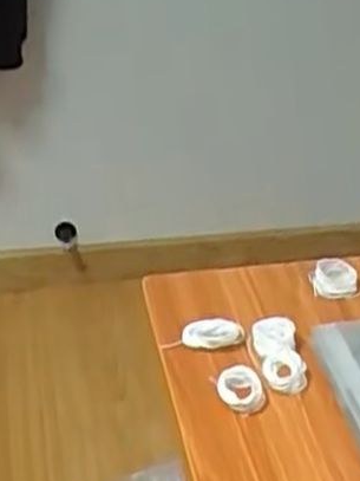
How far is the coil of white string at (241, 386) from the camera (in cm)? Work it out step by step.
Opposite edges: (216, 389), (264, 389)
Real size ≈ 3.0 cm
Apparent size = 264 - 216 = 48 px
Focal length ≈ 910 px
Depth = focal length · real size / apparent size = 910 · 3.0 / 48 = 56.9 cm
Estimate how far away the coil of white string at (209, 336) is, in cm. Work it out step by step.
Opposite edges: (180, 338), (244, 331)
Real size ≈ 4.3 cm
Apparent size = √((244 - 180)² + (338 - 331)²) = 64 px
Depth = focal length · real size / apparent size = 910 · 4.3 / 64 = 61.1 cm
